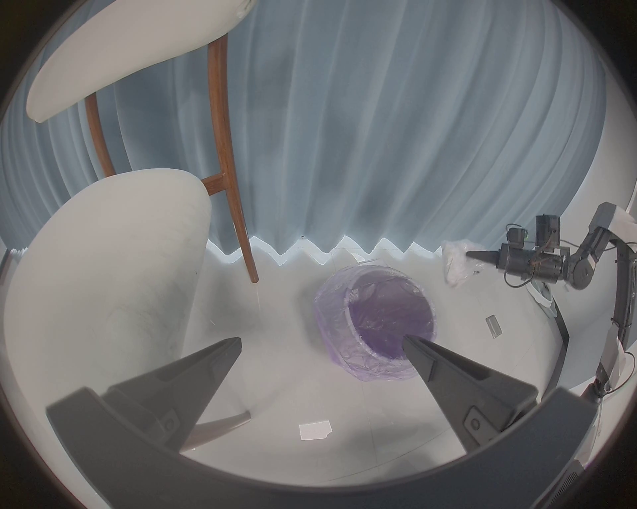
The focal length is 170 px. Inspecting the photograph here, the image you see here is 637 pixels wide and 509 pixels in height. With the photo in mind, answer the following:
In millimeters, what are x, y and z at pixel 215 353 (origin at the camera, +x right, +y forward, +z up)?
(-49, 67, -47)

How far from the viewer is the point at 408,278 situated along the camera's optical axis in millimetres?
394

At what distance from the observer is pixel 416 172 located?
0.46 meters

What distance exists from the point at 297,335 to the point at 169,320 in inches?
17.90

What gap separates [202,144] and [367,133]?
0.39 metres

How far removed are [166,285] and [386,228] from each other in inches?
25.85

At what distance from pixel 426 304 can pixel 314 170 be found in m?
0.48

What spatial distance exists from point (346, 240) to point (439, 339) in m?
0.58

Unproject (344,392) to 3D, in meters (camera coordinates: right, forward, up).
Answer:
(0.074, 0.400, -0.388)

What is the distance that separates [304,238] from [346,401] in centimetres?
62.8

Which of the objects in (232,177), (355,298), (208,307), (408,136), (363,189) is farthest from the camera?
(363,189)

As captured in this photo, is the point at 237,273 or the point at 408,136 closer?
the point at 408,136

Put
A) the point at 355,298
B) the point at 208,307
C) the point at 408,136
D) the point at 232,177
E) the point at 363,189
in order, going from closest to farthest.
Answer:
the point at 232,177 → the point at 355,298 → the point at 408,136 → the point at 208,307 → the point at 363,189

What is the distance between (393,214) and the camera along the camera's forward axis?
565 millimetres

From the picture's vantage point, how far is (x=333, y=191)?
1.624 feet

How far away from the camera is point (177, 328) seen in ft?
0.29

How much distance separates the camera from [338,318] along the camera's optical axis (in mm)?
321

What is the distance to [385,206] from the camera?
57.0 cm

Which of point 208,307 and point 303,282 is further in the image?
point 303,282

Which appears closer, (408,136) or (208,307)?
(408,136)

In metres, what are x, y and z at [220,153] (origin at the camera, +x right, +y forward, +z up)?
(-0.167, 0.241, 0.173)

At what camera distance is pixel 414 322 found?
373 mm

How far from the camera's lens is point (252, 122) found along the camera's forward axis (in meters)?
0.36
